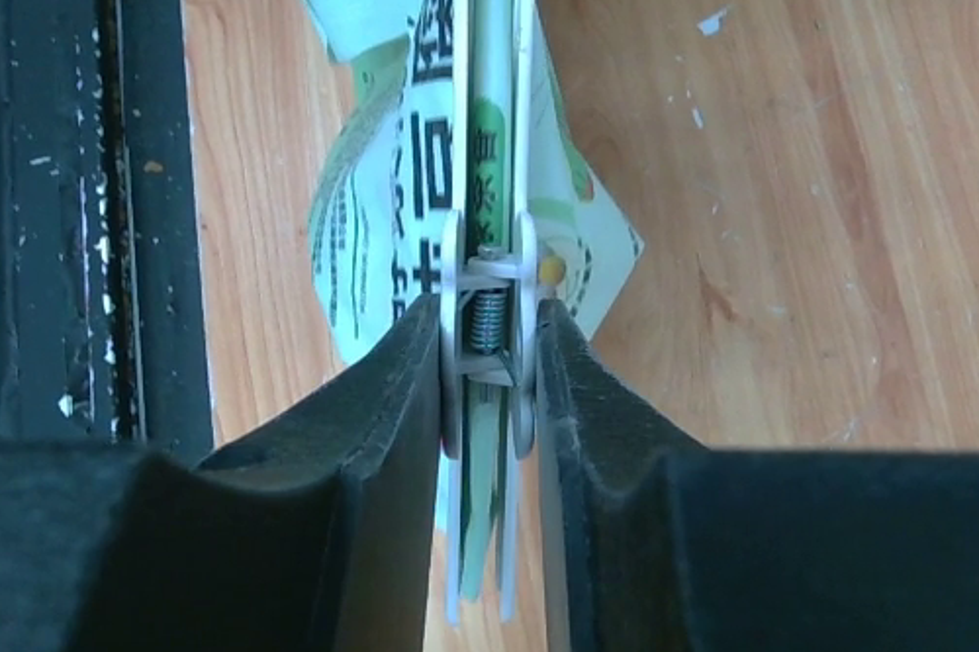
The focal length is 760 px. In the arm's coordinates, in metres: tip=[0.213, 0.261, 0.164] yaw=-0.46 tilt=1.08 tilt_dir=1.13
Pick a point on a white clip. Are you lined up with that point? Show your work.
White clip: pixel (488, 271)
Spot straight below the gripper: (492, 318)
Gap right in the picture ~ 0.000 m
Gap up in the picture ~ 0.008 m
Picture right, in the arm's axes = (cos(yaw), sin(yaw)) = (cos(-0.46), sin(-0.46)) = (0.896, -0.444)
Picture up, in the arm's axes = (-sin(yaw), cos(yaw)) = (0.444, 0.896)
Move = gap right * picture right + gap up * picture up = 0.000 * (0.896, -0.444) + 0.008 * (0.444, 0.896) = (0.004, 0.007) m
Goal = tip + move = (0.213, 0.261) + (0.004, 0.007) = (0.217, 0.268) m
Length of the move = sqrt(0.004**2 + 0.007**2) = 0.008 m
Lined up (within 0.02 m)? 0.008 < 0.02, so yes
